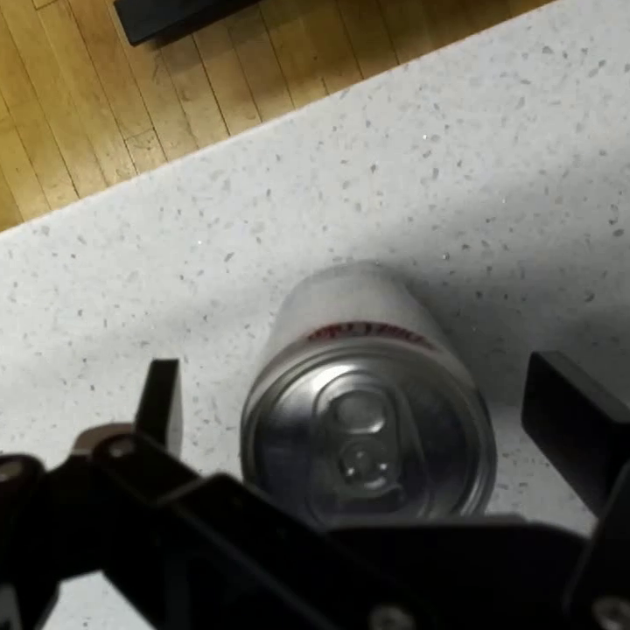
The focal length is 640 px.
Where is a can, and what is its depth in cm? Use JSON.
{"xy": [365, 436], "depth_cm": 13.7}
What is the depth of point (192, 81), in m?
1.060
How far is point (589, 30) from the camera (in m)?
0.205
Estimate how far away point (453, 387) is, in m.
0.135
